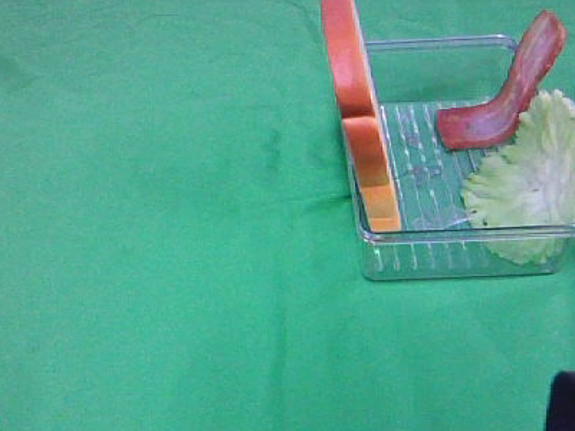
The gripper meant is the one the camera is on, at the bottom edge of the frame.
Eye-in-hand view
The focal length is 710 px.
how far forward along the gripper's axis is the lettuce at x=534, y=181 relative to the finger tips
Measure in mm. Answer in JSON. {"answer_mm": 348}
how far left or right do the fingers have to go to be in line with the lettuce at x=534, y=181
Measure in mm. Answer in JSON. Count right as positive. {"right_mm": 181}
